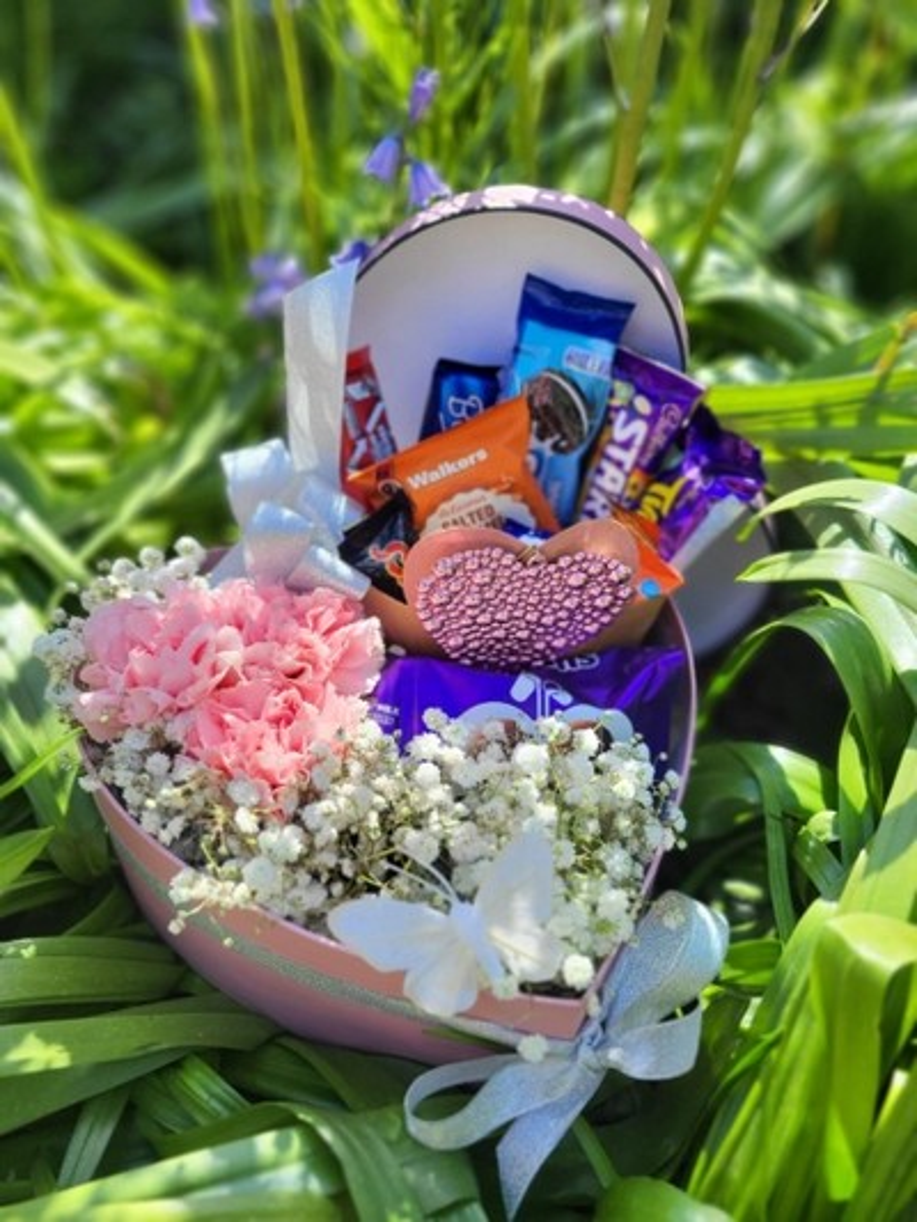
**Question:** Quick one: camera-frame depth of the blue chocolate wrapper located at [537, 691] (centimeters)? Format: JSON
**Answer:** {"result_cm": 87.1}

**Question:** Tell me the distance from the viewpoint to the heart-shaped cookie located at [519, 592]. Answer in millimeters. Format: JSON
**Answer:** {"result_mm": 873}

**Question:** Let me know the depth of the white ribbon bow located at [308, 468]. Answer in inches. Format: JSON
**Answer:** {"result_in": 36.4}

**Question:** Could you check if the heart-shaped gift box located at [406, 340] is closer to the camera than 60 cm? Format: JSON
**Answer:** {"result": false}

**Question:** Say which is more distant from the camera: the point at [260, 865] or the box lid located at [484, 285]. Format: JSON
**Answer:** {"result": "box lid located at [484, 285]"}

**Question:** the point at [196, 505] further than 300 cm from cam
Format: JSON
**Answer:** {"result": false}

